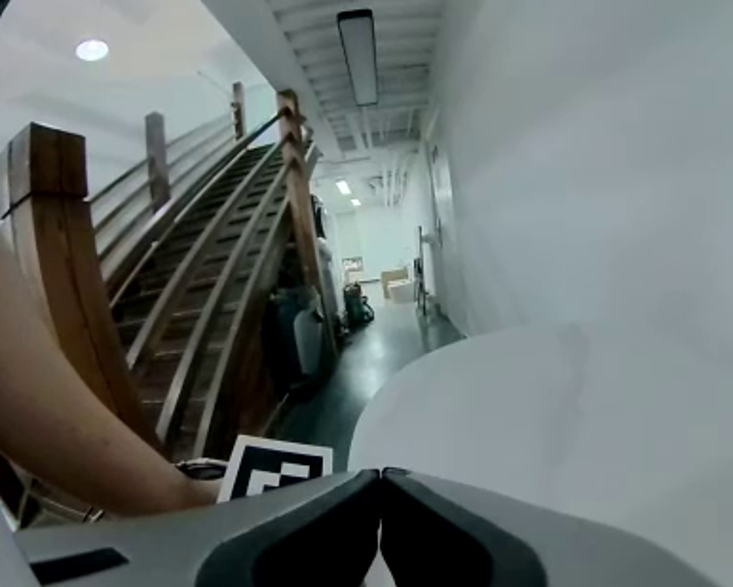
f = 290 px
What's the as-the-crow-flies distance from the point at (335,196) to the point at (274,456)?
1: 4.15 m
2: 2.06 m

1

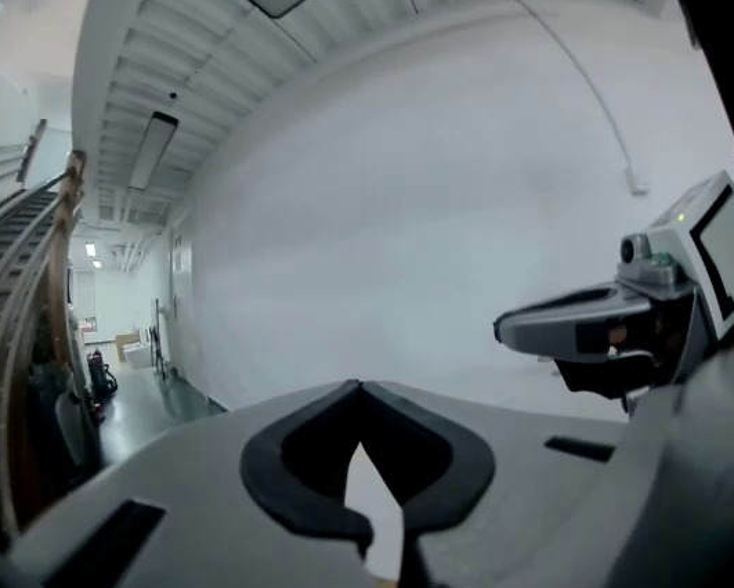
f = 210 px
What's the as-the-crow-flies distance from the point at (499,217) to the point at (249,299)?
1: 1.43 m
2: 1.00 m

1

